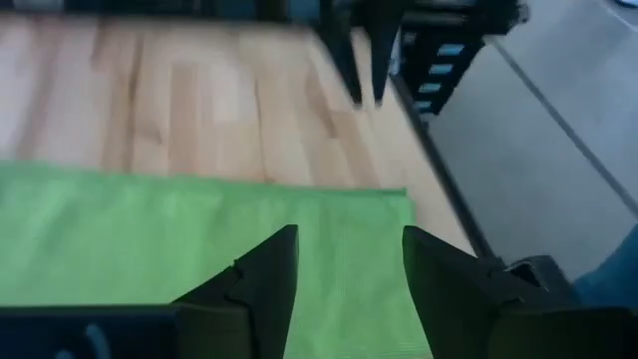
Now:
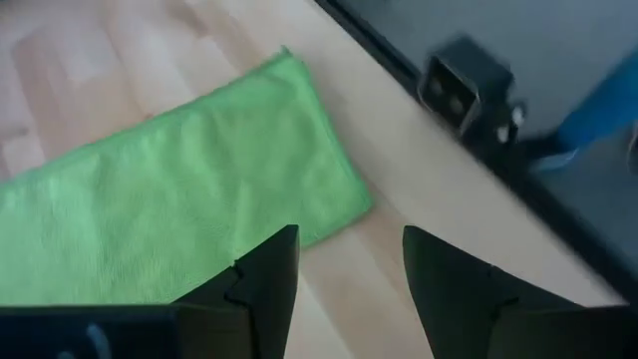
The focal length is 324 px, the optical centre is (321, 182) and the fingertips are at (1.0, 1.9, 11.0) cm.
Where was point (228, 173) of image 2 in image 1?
[329, 270]
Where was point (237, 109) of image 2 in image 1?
[351, 217]
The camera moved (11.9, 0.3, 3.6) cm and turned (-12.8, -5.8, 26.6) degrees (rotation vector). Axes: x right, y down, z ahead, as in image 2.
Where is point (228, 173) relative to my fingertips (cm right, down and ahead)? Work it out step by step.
In image 1: (329, 270)
Lens distortion: small
Corrected for the turn = (329, 270) rotated by (12.8, 5.8, -26.6) degrees = (382, 179)
Disparity in x = 382 - 228 = 154 px
Pixels from centre = 382 - 321 = 61 px
Depth = (focal length * move right - pixels from centre * move ahead) / disparity = (324 * 11.9 - 61 * 3.6) / 154 = (3855.6 - 219.6) / 154 = 3636 / 154 = 23.6 cm
Right of the camera = (x - centre x) * depth / focal length = (228 - 321) * 23.6 / 324 = -6.8 cm
Down from the camera = (y - centre y) * depth / focal length = (173 - 182) * 23.6 / 324 = -0.7 cm
From the fingertips = (right, down, depth) - fingertips = (-6.8, -0.7, 23.6) - (1.0, 1.9, 11.0) = (-7.8, -2.6, 12.6) cm
Between the fingers? no
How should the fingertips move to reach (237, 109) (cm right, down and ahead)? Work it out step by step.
In image 1: (351, 217)
Lens distortion: small
Corrected for the turn = (351, 217) rotated by (12.8, 5.8, -26.6) degrees = (380, 122)
Disparity in x = 380 - 237 = 143 px
Pixels from centre = 380 - 321 = 59 px
Depth = (focal length * move right - pixels from centre * move ahead) / disparity = (324 * 11.9 - 59 * 3.6) / 143 = (3855.6 - 212.4) / 143 = 3643.2 / 143 = 25.5 cm
Right of the camera = (x - centre x) * depth / focal length = (237 - 321) * 25.5 / 324 = -6.6 cm
Down from the camera = (y - centre y) * depth / focal length = (109 - 182) * 25.5 / 324 = -5.7 cm
From the fingertips = (right, down, depth) - fingertips = (-6.6, -5.7, 25.5) - (1.0, 1.9, 11.0) = (-7.6, -7.6, 14.5) cm
Between the fingers? no
